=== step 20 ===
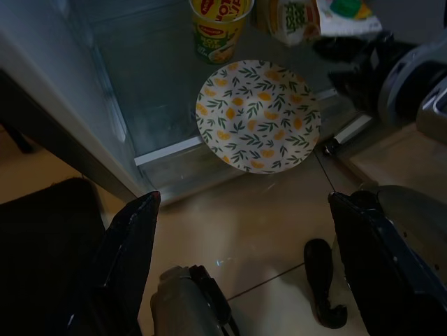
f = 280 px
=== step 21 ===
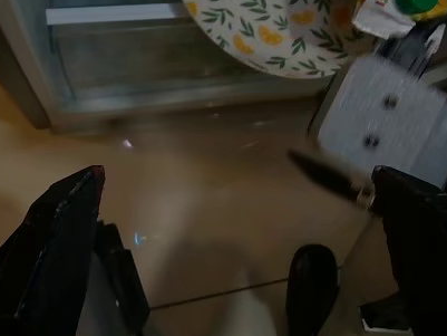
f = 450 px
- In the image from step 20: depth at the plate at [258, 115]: 32.9 centimeters
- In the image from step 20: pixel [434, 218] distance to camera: 27.9 centimeters
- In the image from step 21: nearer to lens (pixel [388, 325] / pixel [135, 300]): pixel [135, 300]
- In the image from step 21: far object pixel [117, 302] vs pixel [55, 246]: pixel [117, 302]
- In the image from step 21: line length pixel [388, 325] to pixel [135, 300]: 21.5 centimeters
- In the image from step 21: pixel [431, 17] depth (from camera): 23.1 centimeters
